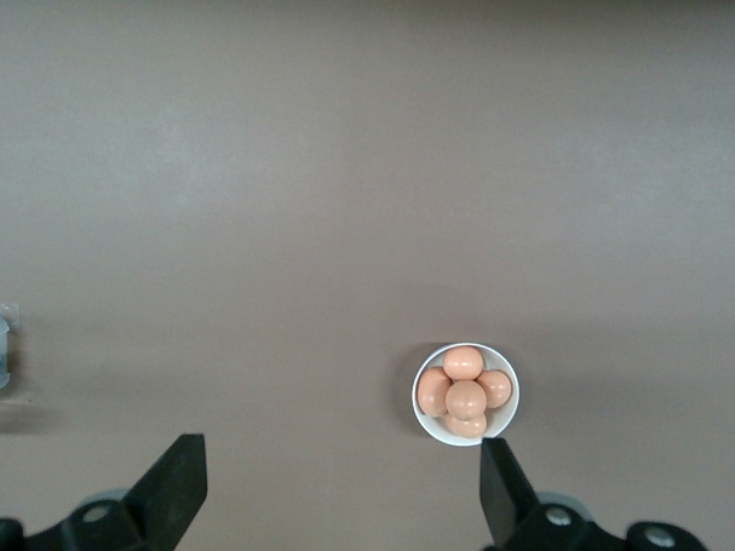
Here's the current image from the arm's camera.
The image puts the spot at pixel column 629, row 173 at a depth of 530 mm.
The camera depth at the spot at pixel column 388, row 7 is 512 mm.
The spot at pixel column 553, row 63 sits 517 mm from the camera.
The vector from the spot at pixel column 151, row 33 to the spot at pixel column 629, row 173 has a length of 559 mm.
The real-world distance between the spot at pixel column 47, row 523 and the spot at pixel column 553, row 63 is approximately 816 mm.
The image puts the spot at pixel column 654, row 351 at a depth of 553 mm.
